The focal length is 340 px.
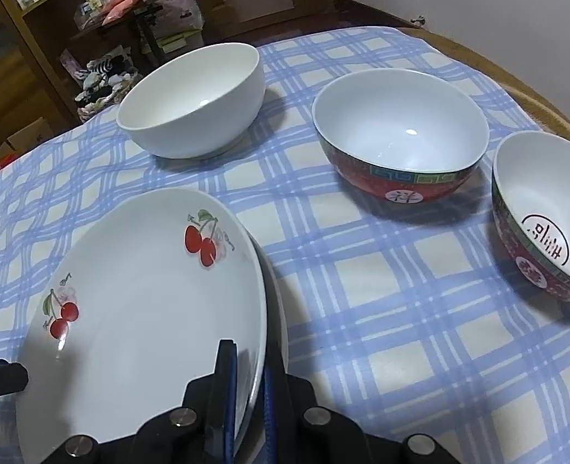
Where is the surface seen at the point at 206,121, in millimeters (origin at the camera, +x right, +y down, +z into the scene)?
(-55, -81, 232)

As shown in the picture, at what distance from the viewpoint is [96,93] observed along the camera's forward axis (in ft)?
3.560

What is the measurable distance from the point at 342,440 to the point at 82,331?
0.619 feet

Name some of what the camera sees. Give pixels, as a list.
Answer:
- plain white bowl (194, 103)

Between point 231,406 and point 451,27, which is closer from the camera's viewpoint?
point 231,406

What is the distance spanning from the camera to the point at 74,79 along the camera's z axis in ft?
3.746

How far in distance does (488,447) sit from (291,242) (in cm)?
15.8

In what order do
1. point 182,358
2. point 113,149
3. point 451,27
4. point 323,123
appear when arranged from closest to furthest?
point 182,358
point 323,123
point 113,149
point 451,27

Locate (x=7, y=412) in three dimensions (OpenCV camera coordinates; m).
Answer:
(-0.210, 0.134, 0.165)

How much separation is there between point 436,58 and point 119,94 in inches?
46.01

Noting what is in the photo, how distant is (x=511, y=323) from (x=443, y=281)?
47mm

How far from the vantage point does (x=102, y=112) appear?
40.5 centimetres

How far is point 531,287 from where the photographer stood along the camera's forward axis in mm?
161

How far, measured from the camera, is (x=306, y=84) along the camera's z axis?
31.8cm

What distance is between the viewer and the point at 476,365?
0.138m

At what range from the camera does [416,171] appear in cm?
15.7

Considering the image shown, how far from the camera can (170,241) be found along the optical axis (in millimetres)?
183

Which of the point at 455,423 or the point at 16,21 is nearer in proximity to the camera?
the point at 455,423
